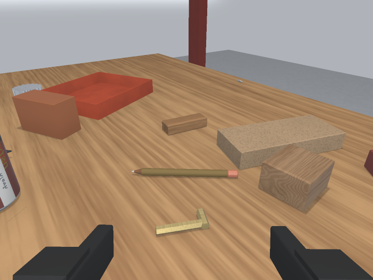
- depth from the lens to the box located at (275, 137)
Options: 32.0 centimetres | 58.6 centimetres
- 32.0 centimetres
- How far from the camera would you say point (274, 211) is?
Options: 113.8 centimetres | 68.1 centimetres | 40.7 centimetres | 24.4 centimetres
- 24.4 centimetres
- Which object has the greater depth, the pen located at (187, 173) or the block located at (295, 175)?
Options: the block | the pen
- the pen
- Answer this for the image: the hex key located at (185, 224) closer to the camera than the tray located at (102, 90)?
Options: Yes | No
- Yes
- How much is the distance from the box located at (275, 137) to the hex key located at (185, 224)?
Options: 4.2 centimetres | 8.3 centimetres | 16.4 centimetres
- 16.4 centimetres
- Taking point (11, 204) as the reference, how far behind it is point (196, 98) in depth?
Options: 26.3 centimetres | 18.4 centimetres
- 26.3 centimetres
